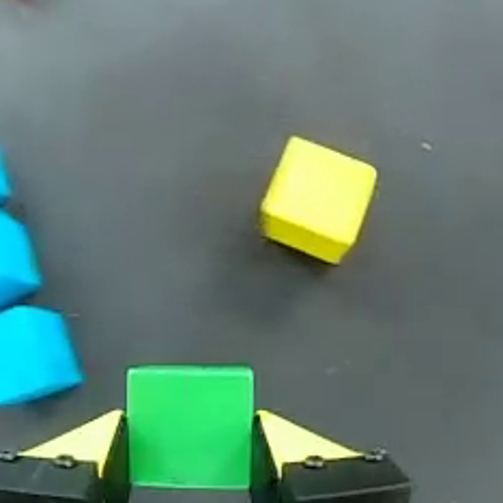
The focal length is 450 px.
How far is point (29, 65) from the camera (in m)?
0.216
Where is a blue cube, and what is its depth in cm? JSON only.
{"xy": [22, 360], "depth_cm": 14.8}
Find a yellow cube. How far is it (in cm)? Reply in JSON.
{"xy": [319, 194], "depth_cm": 14.4}
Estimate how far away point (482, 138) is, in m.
0.169
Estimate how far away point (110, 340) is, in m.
0.175
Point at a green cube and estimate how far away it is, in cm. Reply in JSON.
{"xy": [190, 413], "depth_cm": 10.0}
